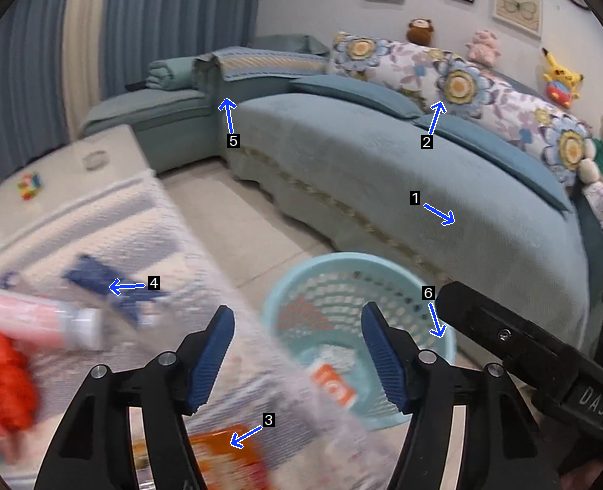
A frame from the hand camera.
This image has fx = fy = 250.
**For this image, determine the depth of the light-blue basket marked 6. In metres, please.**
Roughly 0.314 m from the viewpoint.

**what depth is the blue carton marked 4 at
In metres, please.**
Maybe 0.157 m.

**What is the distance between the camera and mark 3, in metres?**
Mark 3 sits about 0.130 m away.

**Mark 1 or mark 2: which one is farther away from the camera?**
Mark 2 sits farther back.

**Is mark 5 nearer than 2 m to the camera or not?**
Yep.

